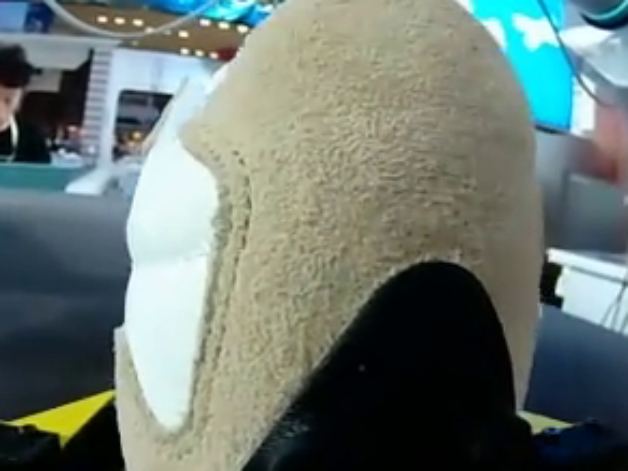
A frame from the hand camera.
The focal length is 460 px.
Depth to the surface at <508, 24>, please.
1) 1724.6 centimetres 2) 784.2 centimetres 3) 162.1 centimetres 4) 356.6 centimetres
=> 3
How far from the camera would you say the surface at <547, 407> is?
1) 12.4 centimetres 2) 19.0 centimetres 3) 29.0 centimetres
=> 2
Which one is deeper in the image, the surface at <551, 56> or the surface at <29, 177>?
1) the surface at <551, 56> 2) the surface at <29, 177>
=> 1
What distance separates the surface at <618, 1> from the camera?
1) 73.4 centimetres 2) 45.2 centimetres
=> 2
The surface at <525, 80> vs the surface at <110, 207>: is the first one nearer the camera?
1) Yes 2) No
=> 2
